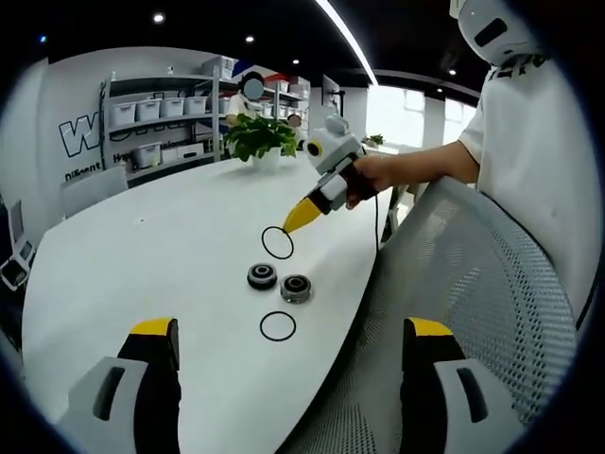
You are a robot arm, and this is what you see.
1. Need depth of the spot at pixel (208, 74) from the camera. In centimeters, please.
Approximately 196.0 cm.
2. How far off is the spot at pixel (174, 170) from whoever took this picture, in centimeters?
I'd estimate 233.5 cm.
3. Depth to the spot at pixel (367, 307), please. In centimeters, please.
Its depth is about 26.6 cm.
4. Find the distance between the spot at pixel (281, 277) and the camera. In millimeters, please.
Looks like 301 mm.
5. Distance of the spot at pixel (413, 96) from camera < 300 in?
yes
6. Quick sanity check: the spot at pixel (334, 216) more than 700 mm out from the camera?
no
